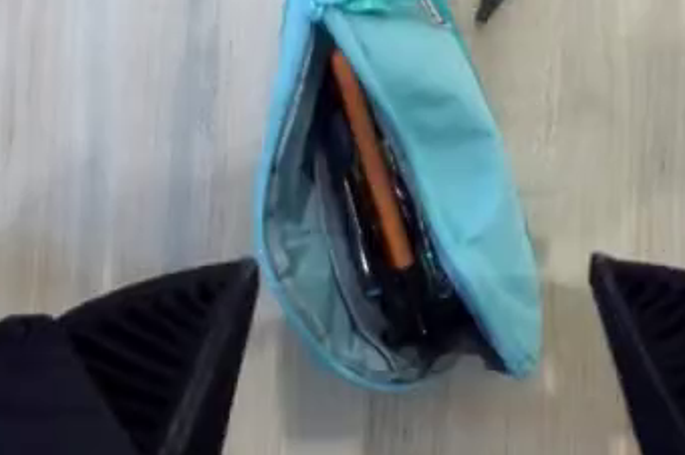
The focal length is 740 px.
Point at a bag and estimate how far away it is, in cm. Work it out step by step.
Location: (369, 13)
Edge pixels: (255, 188), (496, 128)
Size in pixels = √((496 - 255)² + (188 - 128)²) = 248 px
Actual size ≈ 10.8 cm
Distance = focal length × actual size / size in pixels = 740 × 10.8 / 248 = 32.2 cm
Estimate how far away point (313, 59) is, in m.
0.318
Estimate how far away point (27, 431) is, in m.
0.138
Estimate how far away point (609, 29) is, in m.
0.391
